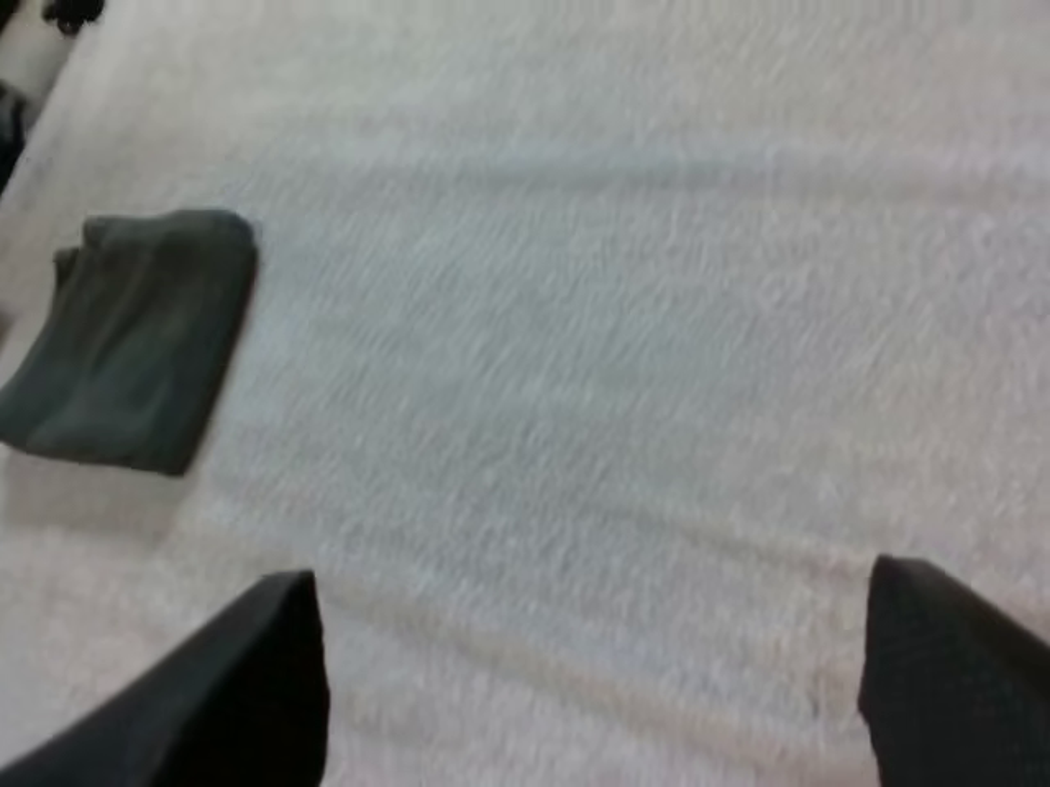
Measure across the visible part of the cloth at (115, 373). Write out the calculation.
Actual size ≈ 14.9 cm
Opposite edges: (85, 461), (170, 215)
Apparent size = √((170 − 85)² + (461 − 215)²) = 260 px
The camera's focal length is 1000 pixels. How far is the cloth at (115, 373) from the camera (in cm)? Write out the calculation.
Distance from the camera = focal length × actual size / apparent size = 1000 × 14.9 / 260 = 57.3 cm
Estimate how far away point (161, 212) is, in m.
0.596
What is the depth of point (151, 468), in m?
0.532
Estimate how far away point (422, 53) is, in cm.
52.4
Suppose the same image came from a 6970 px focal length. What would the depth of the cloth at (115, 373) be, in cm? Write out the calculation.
Distance from the camera = focal length × actual size / apparent size = 6970 × 14.9 / 260 = 399.4 cm
